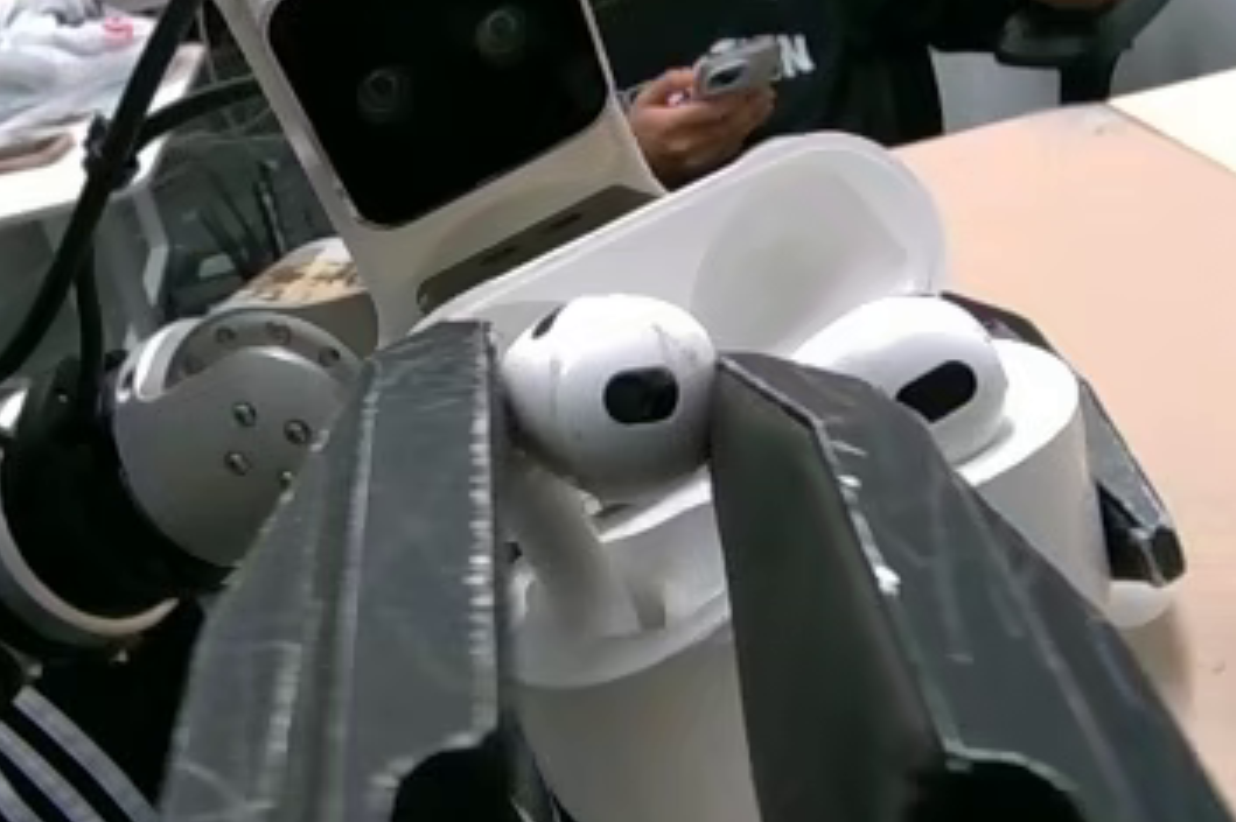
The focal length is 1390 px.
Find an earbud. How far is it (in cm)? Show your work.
Pixel: (607, 383)
Opposite edges: (592, 496), (618, 295)
Size in pixels = sqrt((618 - 592)^2 + (496 - 295)^2) = 203 px
Physical size: about 1.5 cm
Distance from the camera = focal length * physical size / size in pixels = 1390 * 1.5 / 203 = 10.3 cm
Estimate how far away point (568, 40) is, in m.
0.184
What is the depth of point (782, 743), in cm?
7.8
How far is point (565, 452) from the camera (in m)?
0.098
